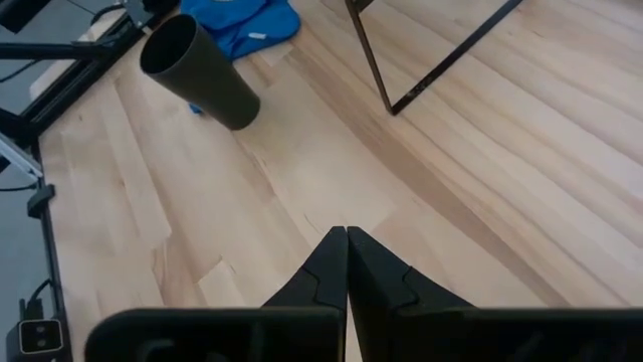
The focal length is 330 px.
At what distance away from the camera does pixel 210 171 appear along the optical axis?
16.78 inches

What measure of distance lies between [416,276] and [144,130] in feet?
1.78

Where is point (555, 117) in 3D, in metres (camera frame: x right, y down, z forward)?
(0.209, -0.060, 0.290)

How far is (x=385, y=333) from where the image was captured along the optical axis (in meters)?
0.07

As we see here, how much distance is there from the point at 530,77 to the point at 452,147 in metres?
0.10

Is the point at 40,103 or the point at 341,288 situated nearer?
the point at 341,288

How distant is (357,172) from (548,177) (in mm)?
170

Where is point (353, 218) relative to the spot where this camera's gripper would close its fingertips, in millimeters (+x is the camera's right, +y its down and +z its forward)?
(21, 16, 221)

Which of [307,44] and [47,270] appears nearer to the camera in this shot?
[307,44]

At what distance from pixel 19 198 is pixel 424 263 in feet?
2.31

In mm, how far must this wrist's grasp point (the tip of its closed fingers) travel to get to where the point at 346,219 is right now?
224

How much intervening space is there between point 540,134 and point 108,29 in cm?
75.0

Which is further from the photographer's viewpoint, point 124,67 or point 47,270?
point 124,67

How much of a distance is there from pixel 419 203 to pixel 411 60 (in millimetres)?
168

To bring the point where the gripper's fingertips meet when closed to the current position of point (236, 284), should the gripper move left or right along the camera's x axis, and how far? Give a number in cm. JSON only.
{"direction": "left", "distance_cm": 10.2}

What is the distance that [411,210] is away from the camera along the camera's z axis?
31.1cm

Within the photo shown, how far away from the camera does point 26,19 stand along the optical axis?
0.85 metres

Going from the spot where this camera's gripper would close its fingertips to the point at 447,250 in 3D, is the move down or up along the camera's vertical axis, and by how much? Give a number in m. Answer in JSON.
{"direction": "down", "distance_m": 0.040}

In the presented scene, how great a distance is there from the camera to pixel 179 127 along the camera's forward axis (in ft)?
1.58

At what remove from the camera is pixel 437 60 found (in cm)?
35.5

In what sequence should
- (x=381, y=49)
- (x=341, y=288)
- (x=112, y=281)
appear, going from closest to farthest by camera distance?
1. (x=341, y=288)
2. (x=381, y=49)
3. (x=112, y=281)

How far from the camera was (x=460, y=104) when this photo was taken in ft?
1.08

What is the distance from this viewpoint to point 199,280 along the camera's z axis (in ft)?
1.23

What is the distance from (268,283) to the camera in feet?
1.11

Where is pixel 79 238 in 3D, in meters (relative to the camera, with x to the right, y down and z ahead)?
(-0.360, 0.082, 0.483)

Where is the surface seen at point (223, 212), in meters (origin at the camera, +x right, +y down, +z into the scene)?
(-0.118, 0.035, 0.395)

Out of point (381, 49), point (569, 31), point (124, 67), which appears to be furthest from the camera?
point (124, 67)
